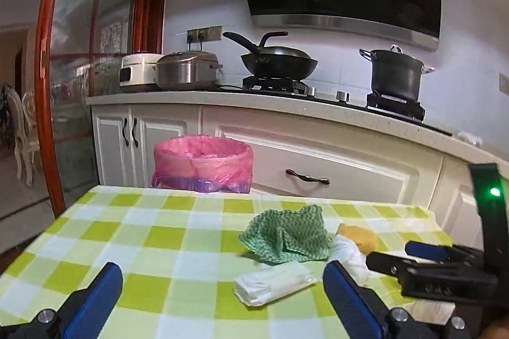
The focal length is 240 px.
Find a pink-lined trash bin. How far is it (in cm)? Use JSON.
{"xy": [203, 163], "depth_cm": 49.3}
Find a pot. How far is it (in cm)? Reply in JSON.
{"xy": [396, 73], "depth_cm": 55.2}
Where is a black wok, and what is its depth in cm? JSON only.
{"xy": [277, 62], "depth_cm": 73.8}
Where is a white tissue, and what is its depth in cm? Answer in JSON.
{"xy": [255, 288], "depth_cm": 24.0}
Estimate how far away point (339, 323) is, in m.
0.217
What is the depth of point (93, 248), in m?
0.318
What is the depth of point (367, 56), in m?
0.646
